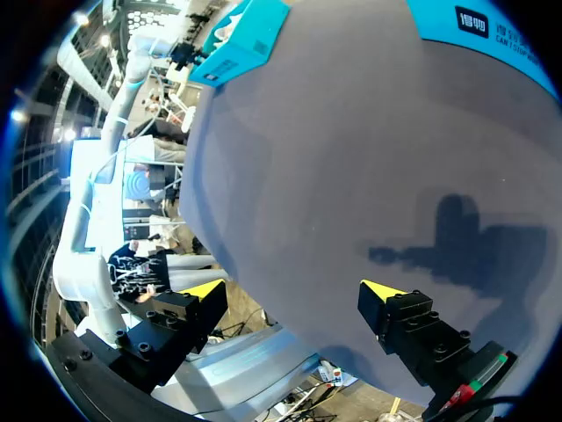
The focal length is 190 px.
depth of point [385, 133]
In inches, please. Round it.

9

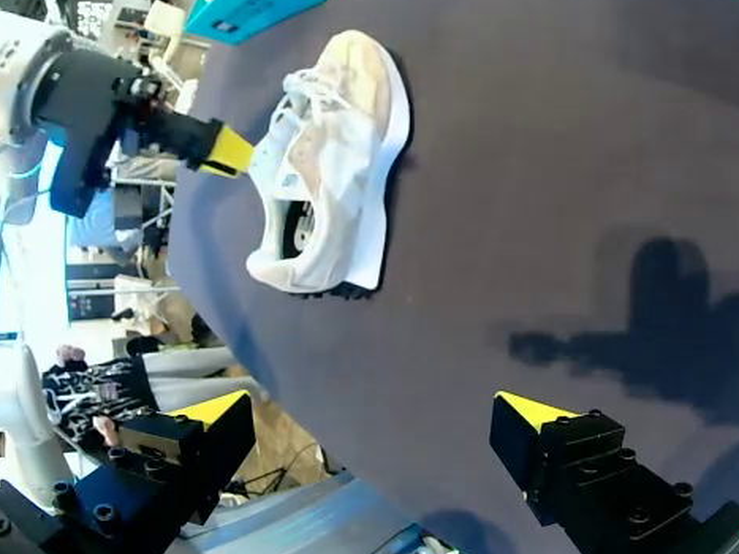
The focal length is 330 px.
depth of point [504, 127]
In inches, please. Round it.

10

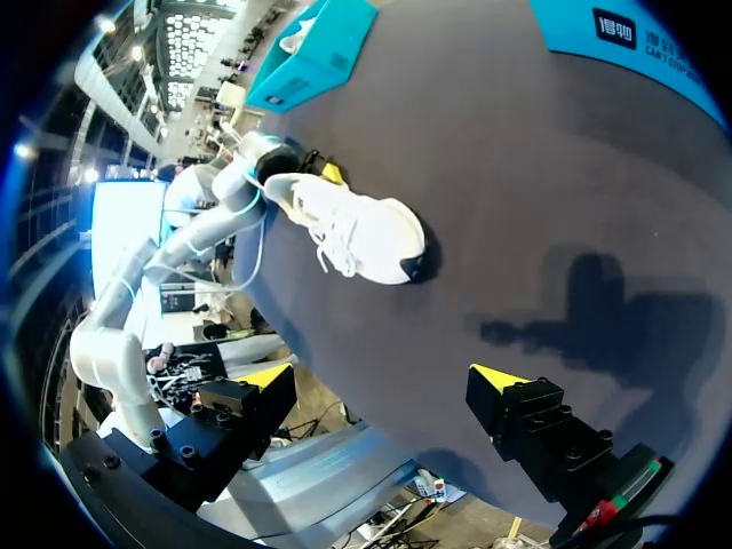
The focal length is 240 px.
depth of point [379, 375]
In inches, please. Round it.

14

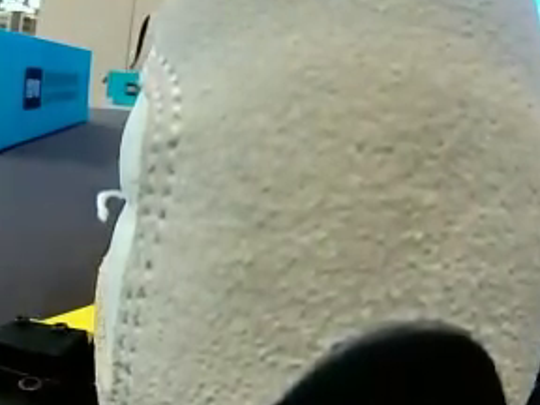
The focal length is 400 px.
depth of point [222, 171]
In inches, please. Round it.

2

